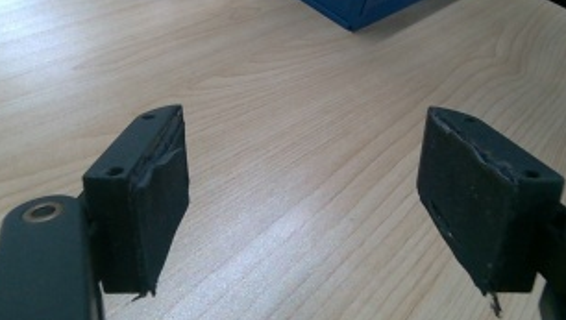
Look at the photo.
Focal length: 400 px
In this image, the depth of point (391, 37) is roughly 33.6cm.
distance from point (152, 8) to point (232, 47) is roughly 7.3cm
Comparing point (232, 47) with point (361, 226), the object at greater depth is point (232, 47).
Measured from the camera, the closer of point (357, 196) and point (555, 98) is point (357, 196).
Along the camera's viewing axis, point (233, 43) is 29.2cm out.
Along the camera's viewing axis, point (152, 8) is 30.2cm out.
